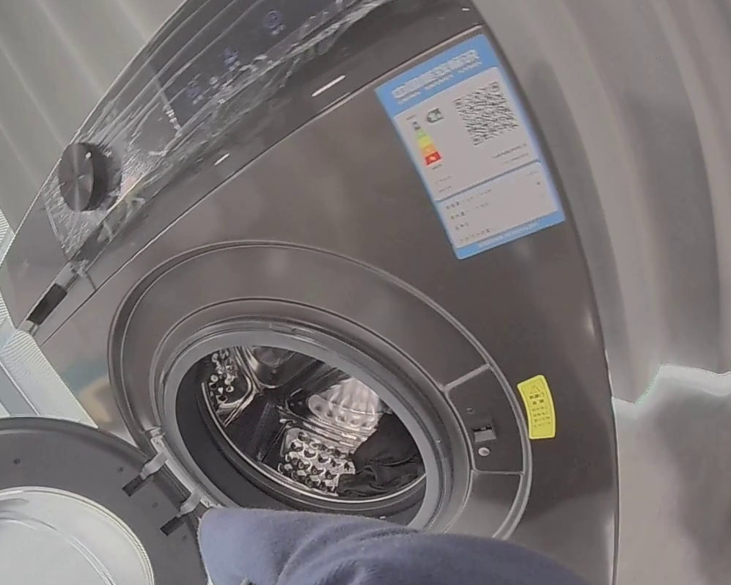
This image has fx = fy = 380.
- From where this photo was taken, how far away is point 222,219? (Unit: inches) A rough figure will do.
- approx. 10 in
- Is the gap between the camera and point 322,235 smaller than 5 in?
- nope
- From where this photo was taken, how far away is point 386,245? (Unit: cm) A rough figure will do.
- approx. 25 cm
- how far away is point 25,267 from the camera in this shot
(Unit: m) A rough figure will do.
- approx. 0.33 m
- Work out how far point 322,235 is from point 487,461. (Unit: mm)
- approx. 221 mm
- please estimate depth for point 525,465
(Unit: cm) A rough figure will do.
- approx. 28 cm
